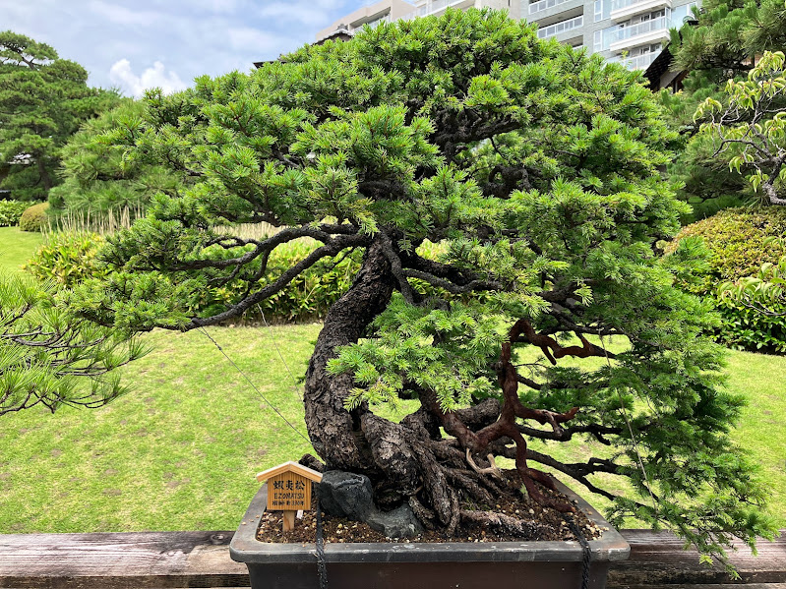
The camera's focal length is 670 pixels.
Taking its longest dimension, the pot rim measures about 66 cm.
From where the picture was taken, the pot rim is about 111 cm away.
